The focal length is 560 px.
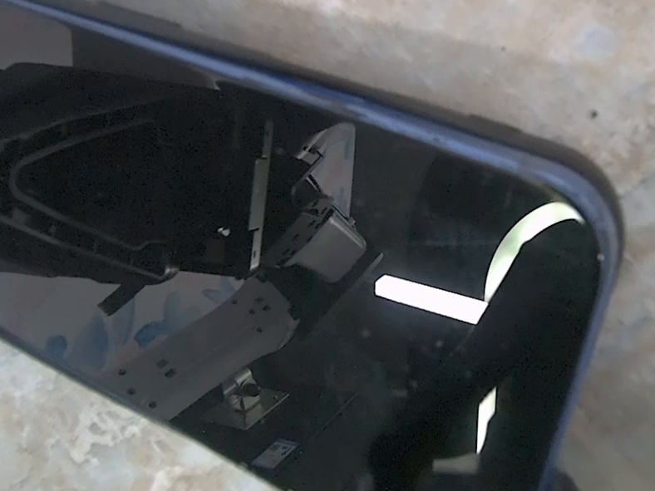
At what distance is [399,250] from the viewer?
95mm

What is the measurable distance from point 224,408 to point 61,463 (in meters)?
0.065

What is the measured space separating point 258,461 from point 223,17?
0.275 feet

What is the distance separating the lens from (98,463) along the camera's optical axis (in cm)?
16.2

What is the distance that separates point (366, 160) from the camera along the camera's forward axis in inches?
3.70

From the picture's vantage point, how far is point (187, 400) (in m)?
0.130

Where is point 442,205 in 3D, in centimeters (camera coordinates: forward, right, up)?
(8.9, 1.9, 0.6)

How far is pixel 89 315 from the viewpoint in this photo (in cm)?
13.6

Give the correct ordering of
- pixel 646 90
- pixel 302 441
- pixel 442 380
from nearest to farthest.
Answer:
1. pixel 646 90
2. pixel 442 380
3. pixel 302 441

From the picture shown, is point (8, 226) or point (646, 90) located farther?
point (8, 226)

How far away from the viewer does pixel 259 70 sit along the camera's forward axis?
0.102 metres

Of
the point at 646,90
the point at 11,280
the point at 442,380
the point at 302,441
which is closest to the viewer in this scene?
the point at 646,90

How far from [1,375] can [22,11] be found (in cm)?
9.2

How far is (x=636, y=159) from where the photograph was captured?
0.080m

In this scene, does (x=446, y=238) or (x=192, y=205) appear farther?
(x=192, y=205)

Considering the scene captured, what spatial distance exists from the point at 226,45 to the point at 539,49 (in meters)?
0.059

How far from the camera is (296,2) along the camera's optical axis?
0.103 meters

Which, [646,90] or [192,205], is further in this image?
[192,205]

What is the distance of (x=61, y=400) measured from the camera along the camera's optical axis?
16.2cm

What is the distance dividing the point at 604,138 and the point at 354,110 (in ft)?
0.136

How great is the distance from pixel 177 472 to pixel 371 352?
6.9 centimetres

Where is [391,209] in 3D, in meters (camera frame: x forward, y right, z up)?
(0.094, 0.011, 0.006)

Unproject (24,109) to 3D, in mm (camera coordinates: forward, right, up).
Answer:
(124, -57, 26)
